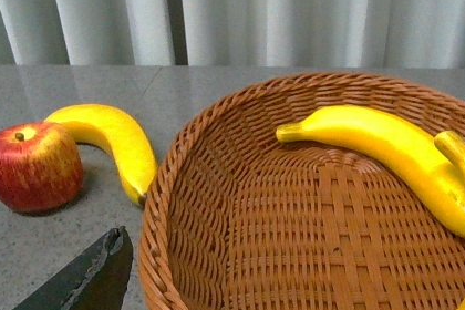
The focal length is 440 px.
- Report the depth value at the brown wicker basket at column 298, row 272.
1: 14 cm
2: 4 cm
3: 7 cm
4: 28 cm
- 4
- Need the left-right offset of the apple wrt the fingertips.
1: right 17 cm
2: left 17 cm
- 2
- Does the robot need to move its hand up or down, as its camera sees things, to point at the brown wicker basket?
1: up
2: down
- 2
- Identify whether the brown wicker basket is left or right of the gripper in the image.
1: right
2: left
- 1
